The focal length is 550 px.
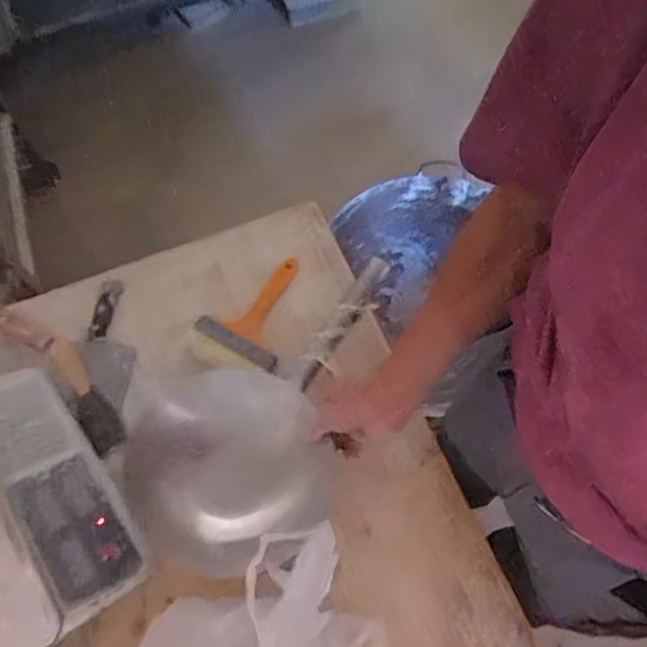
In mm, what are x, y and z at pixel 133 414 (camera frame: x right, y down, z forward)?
(-235, 112, 684)

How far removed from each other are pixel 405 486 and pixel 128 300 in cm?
47.5

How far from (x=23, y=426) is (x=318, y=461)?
1.227 feet

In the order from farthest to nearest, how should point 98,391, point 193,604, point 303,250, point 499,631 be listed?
point 303,250
point 98,391
point 499,631
point 193,604

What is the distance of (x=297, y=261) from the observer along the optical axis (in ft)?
2.81

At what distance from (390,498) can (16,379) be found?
0.52 metres

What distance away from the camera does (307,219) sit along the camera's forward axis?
88.0 centimetres

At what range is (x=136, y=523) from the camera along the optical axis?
665mm

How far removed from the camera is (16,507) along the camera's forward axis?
25.08 inches

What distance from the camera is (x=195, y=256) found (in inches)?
32.94

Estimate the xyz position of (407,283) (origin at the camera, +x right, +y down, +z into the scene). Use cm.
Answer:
(18.6, -8.9, 122.3)

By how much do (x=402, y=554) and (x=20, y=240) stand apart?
94.5 cm

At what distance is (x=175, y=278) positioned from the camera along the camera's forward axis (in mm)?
824

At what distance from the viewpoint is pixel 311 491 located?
2.074ft

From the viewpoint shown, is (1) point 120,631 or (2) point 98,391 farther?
(2) point 98,391

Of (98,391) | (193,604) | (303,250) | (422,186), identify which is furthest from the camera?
(422,186)

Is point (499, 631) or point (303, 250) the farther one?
point (303, 250)

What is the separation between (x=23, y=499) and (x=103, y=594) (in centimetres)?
14.5

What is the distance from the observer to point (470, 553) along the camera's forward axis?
720mm

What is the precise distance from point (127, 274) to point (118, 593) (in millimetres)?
435

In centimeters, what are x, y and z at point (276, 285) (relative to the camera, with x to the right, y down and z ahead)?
(-7.2, -5.7, 84.4)

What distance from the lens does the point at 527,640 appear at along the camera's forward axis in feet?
2.19

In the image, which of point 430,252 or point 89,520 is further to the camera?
point 430,252
